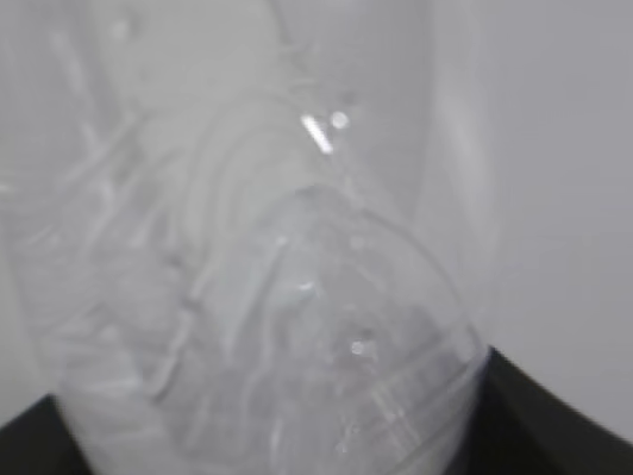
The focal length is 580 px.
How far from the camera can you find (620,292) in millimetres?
311

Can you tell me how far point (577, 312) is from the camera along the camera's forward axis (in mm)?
310

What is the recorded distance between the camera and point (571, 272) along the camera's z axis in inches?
12.26

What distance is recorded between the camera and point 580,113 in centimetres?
32.0

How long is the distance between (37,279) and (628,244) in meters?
0.285

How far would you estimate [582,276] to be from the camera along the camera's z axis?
311mm

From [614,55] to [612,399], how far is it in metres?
0.182

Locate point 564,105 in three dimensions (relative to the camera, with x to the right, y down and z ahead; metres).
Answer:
(0.134, -0.072, 0.321)

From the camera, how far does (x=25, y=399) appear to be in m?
0.241

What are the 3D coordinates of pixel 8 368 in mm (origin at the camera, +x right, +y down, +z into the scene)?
(-124, 53, 235)

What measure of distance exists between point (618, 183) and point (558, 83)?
0.062m

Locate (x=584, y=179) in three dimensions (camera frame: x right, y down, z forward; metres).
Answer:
(0.142, -0.031, 0.316)

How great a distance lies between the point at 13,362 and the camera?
9.35 inches

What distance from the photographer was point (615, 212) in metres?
0.314

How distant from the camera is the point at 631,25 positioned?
0.324m
